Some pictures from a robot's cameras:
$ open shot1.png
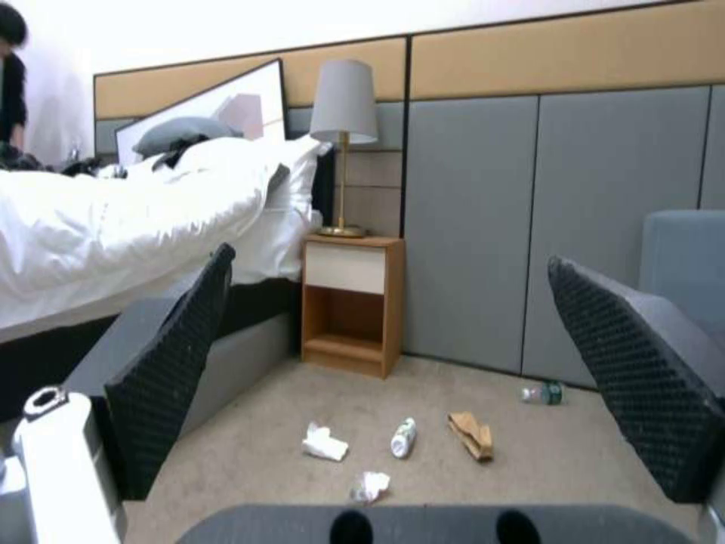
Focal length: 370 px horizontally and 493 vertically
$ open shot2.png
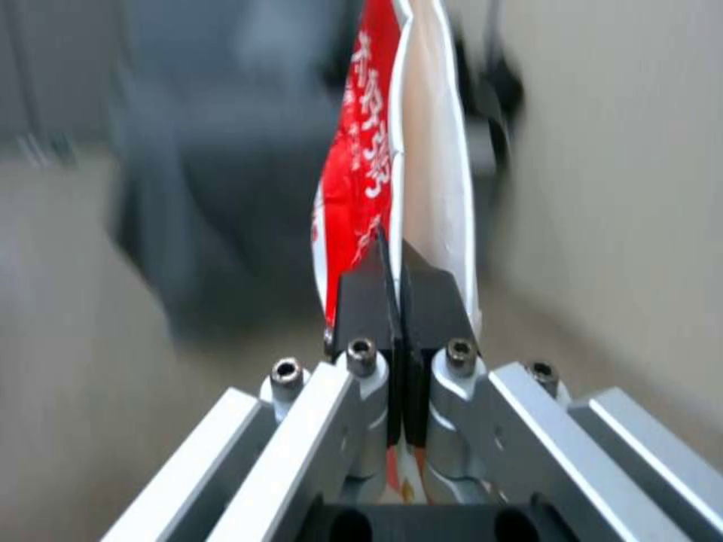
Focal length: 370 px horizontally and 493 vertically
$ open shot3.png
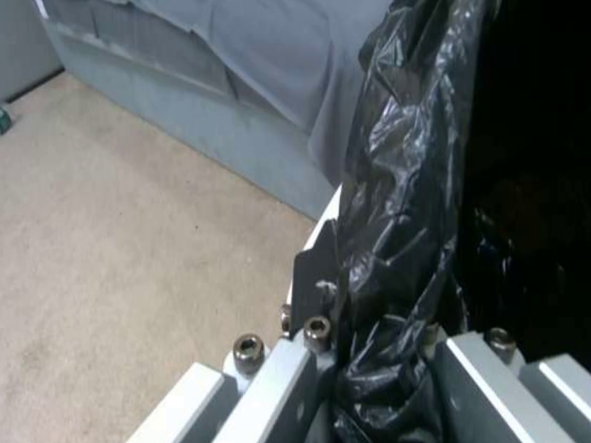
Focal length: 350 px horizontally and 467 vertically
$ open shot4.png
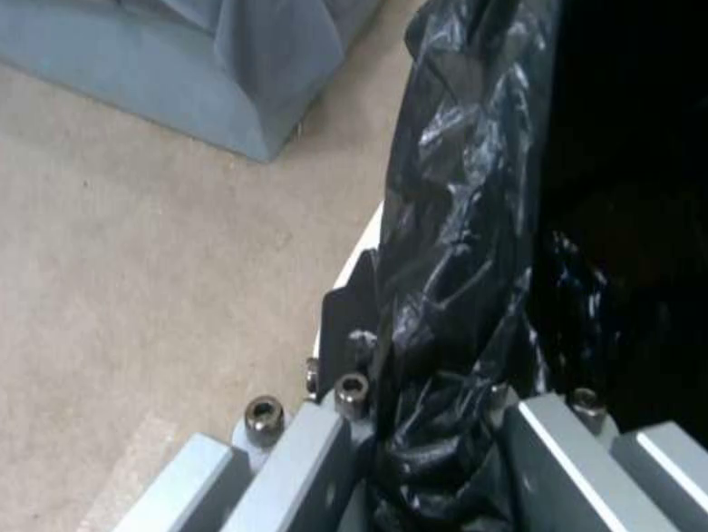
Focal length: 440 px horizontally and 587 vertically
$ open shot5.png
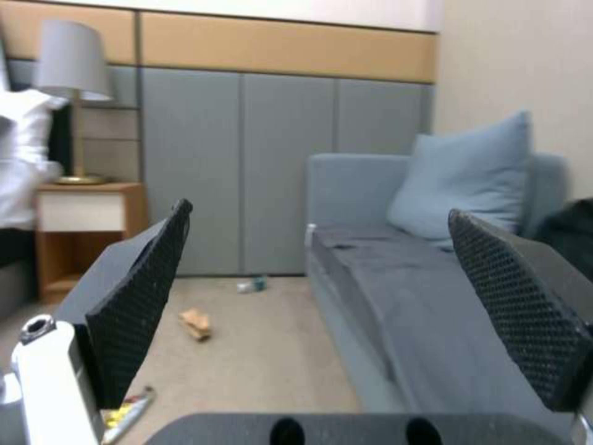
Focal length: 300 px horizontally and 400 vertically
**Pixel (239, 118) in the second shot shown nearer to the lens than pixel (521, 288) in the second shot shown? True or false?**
True.

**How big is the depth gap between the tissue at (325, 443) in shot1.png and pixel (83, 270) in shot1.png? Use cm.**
29.7 centimeters.

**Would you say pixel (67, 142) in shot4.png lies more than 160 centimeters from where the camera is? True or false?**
False.

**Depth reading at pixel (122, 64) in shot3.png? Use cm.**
95.9 centimeters.

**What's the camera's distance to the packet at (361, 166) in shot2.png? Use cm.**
15.9 centimeters.

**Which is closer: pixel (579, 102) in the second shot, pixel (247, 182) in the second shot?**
Pixel (247, 182) in the second shot.

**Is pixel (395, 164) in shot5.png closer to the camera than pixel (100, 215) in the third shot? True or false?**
False.

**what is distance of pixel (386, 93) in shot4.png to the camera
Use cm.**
76.1 centimeters.

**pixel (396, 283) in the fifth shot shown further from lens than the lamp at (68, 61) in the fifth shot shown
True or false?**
False.

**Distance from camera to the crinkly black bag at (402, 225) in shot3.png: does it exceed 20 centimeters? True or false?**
False.

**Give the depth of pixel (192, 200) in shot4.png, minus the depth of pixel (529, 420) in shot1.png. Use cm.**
-57.4 centimeters.

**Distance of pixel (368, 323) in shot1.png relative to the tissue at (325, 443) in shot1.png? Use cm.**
71.6 centimeters.

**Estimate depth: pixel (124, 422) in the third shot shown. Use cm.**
51.0 centimeters.

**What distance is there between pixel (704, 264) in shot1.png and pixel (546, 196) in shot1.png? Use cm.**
50.5 centimeters.

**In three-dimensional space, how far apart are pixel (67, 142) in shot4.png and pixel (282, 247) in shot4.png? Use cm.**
45.4 centimeters.

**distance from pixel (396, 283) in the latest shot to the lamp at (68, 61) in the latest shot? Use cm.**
150.9 centimeters.

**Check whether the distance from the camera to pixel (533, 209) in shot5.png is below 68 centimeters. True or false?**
False.

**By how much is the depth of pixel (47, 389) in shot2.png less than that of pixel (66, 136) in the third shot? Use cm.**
57.9 centimeters.

